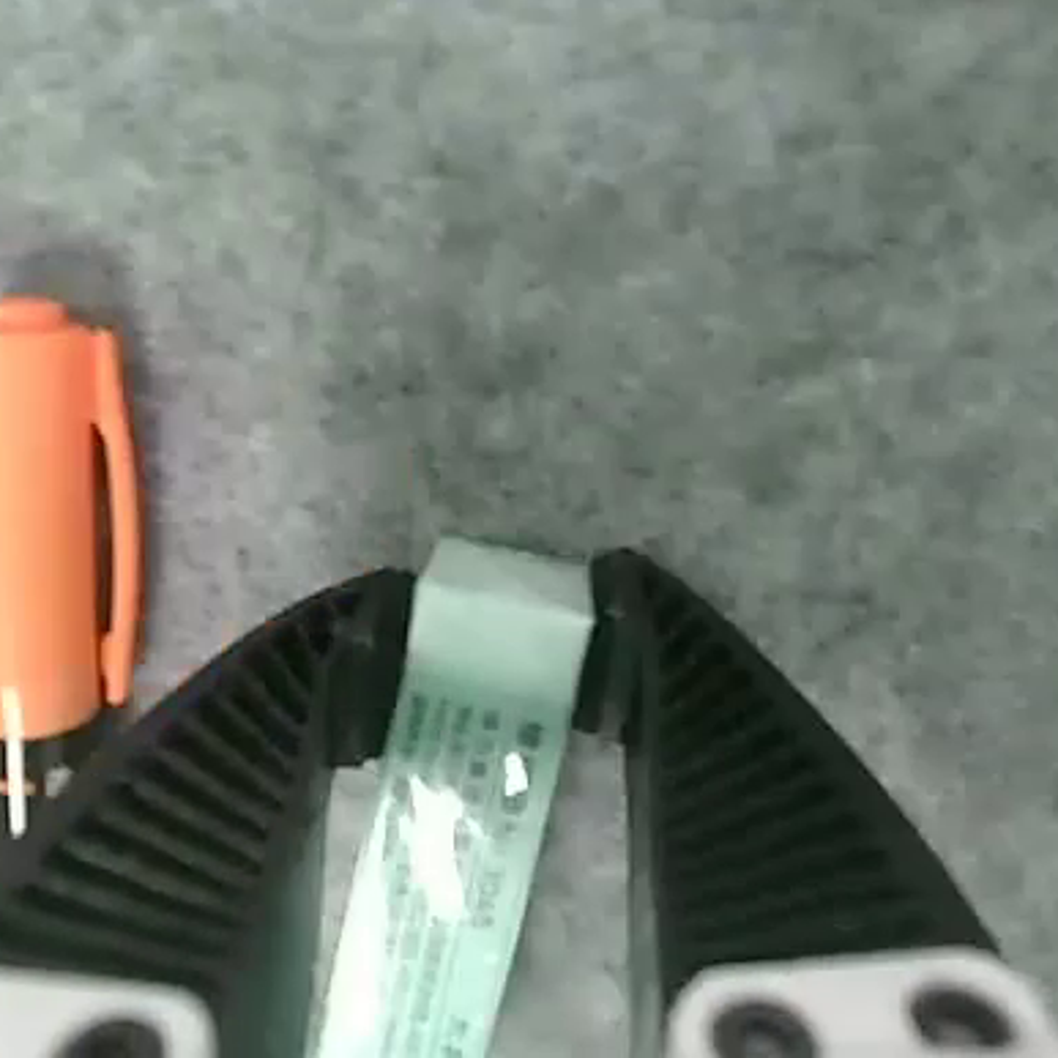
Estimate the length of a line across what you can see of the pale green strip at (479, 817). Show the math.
True span ≈ 1.6 cm
Edges: (377, 795), (543, 831)
Span in the image = √((543 − 377)² + (831 − 795)²) = 170 px
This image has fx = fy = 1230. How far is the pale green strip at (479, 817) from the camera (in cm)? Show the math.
Distance = focal length × true span / span in the image = 1230 × 1.6 / 170 = 11.6 cm
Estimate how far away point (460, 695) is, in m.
0.111
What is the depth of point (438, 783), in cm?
11.4
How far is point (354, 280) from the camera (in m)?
0.117
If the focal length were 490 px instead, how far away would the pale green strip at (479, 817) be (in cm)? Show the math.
Distance = focal length × true span / span in the image = 490 × 1.6 / 170 = 4.6 cm
